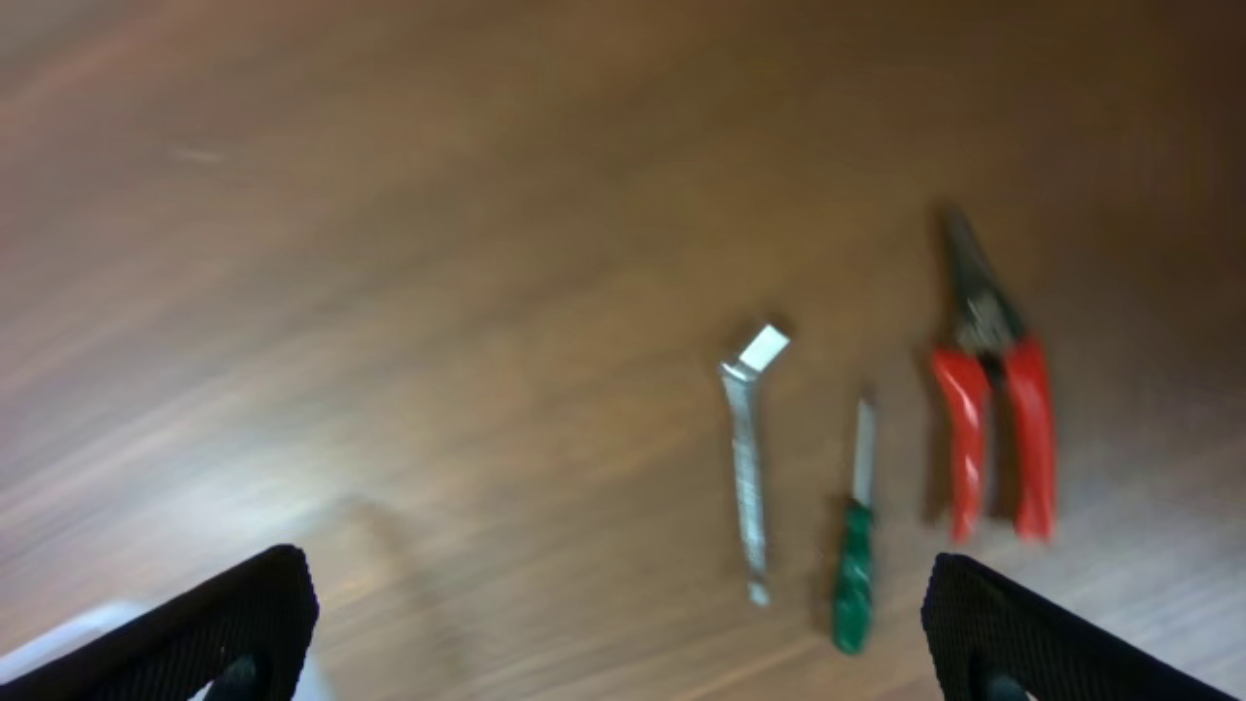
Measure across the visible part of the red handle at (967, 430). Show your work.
Physical size ≈ 8.3 cm
Endpoints: (958, 352), (977, 515)
Size in the image = √((977 - 958)² + (515 - 352)²) = 164 px
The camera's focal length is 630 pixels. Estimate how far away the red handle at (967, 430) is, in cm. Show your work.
Distance = focal length · physical size / size in the image = 630 · 8.3 / 164 = 31.9 cm
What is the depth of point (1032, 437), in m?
0.307
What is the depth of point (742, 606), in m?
0.330
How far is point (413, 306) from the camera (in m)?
0.358
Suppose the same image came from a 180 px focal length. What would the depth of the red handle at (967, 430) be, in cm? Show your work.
Distance = focal length · physical size / size in the image = 180 · 8.3 / 164 = 9.1 cm
